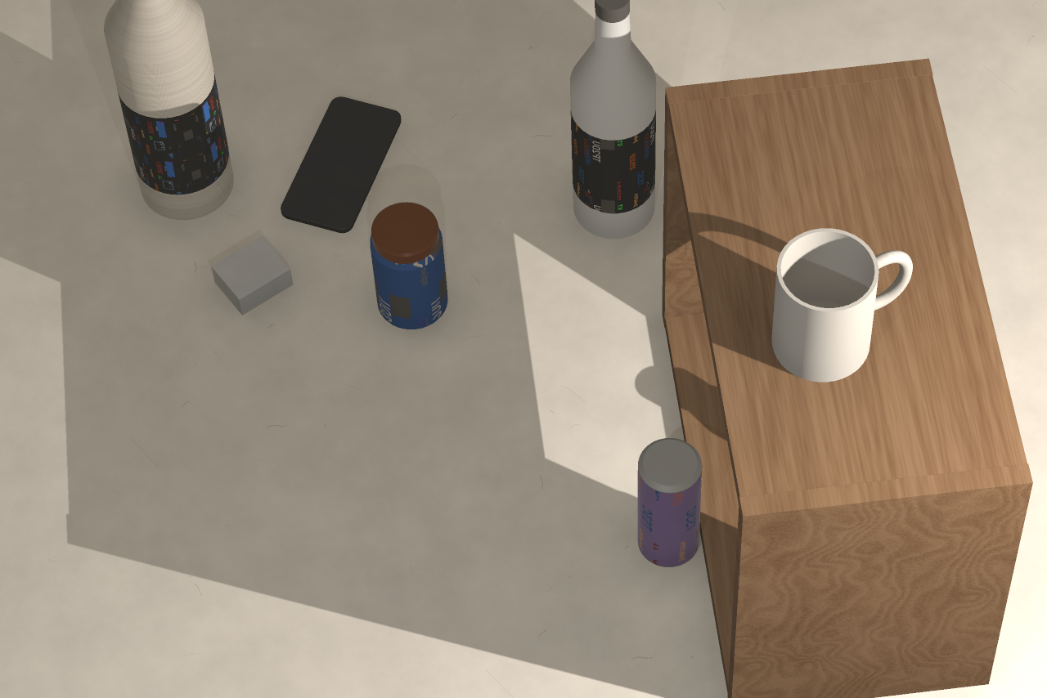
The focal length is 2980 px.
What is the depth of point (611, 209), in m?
2.716
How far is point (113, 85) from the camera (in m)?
2.872
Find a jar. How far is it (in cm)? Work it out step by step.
Location: (408, 266)
Opposite edges: (373, 269), (444, 261)
Size in pixels = sqrt((444 - 373)**2 + (269 - 261)**2) = 71 px
True size ~ 6.3 cm
Distance from the camera = focal length * true size / size in pixels = 2980 * 6.3 / 71 = 264.4 cm
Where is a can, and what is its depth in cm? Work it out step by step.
Location: (669, 502)
Opposite edges: (638, 502), (700, 502)
Size in pixels = 700 - 638 = 62 px
True size ~ 5.2 cm
Distance from the camera = focal length * true size / size in pixels = 2980 * 5.2 / 62 = 249.9 cm
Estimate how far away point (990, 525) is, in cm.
226.3
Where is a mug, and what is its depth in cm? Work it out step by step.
Location: (829, 284)
Opposite edges: (805, 378), (855, 236)
Size in pixels = sqrt((855 - 805)**2 + (378 - 236)**2) = 151 px
True size ~ 11.7 cm
Distance from the camera = focal length * true size / size in pixels = 2980 * 11.7 / 151 = 230.9 cm
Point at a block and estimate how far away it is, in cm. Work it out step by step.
Location: (252, 275)
Opposite edges: (223, 293), (280, 258)
Size in pixels = sqrt((280 - 223)**2 + (293 - 258)**2) = 67 px
True size ~ 6.1 cm
Distance from the camera = focal length * true size / size in pixels = 2980 * 6.1 / 67 = 271.3 cm
